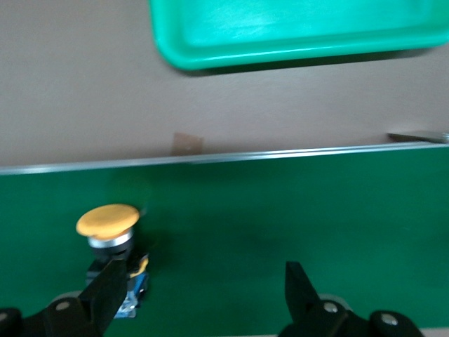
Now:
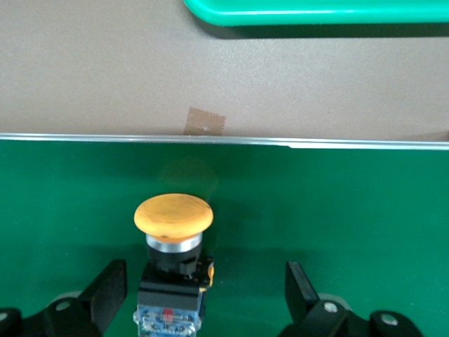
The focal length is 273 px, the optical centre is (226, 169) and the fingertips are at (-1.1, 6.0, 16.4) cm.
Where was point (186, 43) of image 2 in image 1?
[167, 83]
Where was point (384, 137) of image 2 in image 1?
[335, 144]
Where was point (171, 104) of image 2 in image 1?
[158, 132]
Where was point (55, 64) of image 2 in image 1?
[64, 108]
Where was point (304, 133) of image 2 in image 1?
[268, 145]
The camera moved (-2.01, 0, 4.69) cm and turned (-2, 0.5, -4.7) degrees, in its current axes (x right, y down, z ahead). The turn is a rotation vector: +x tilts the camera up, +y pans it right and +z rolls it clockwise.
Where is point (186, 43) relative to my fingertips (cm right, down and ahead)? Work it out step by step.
Match in image 1: (167, 83)
Lens distortion: small
With the camera's turn undone = (167, 83) rotated by (2, -0.5, 4.7) degrees = (172, 68)
Shift in y = 68 − 43 = 25 px
Pixels from centre = 68 − 169 = -101 px
Depth = (focal length × move down − pixels from centre × move ahead) / shift = (273 × 0 − (-101) × 4.69) / 25 = (0 − (-473.69)) / 25 = 473.69 / 25 = 18.9 cm
Right of the camera = (x − centre x) × depth / focal length = (186 − 226) × 18.9 / 273 = -2.8 cm
Down from the camera = (y − centre y) × depth / focal length = (43 − 169) × 18.9 / 273 = -8.7 cm
Offset = (right, down, depth) − fingertips = (-2.8, -8.7, 18.9) − (-1.1, 6.0, 16.4) = (-1.7, -14.7, 2.5) cm
Between the fingers? no
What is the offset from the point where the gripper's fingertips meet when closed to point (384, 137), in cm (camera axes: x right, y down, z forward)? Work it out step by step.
Match in image 1: (335, 144)
Lens distortion: small
With the camera's turn undone = (335, 144) rotated by (2, -0.5, 4.7) degrees = (335, 143)
Shift in x = 335 − 384 = -49 px
Pixels from centre = 335 − 226 = 109 px
Depth = (focal length × move right − pixels from centre × move ahead) / shift = (273 × (-2.01) − 109 × 4.69) / (-49) = (-548.73 − 511.21) / (-49) = -1059.94 / (-49) = 21.6 cm
Right of the camera = (x − centre x) × depth / focal length = (384 − 226) × 21.6 / 273 = 12.5 cm
Down from the camera = (y − centre y) × depth / focal length = (137 − 169) × 21.6 / 273 = -2.5 cm
Offset = (right, down, depth) − fingertips = (12.5, -2.5, 21.6) − (-1.1, 6.0, 16.4) = (13.6, -8.5, 5.2) cm
Between the fingers? no
